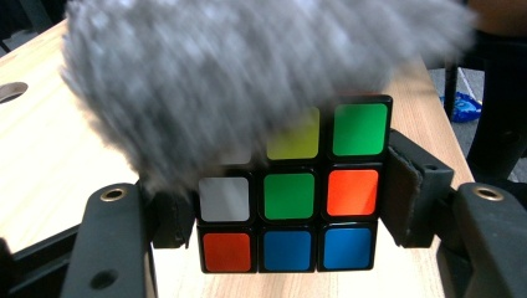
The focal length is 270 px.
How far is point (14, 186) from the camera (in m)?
0.232
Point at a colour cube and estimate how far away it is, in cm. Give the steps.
Position in the image: (292, 210)
Edges: (199, 186), (379, 182)
Size in pixels = √((379 - 199)² + (186 - 182)²) = 180 px
Physical size ≈ 5.9 cm
Distance from the camera = focal length × physical size / size in pixels = 270 × 5.9 / 180 = 8.8 cm
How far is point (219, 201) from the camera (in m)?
0.089
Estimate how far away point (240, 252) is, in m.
0.093
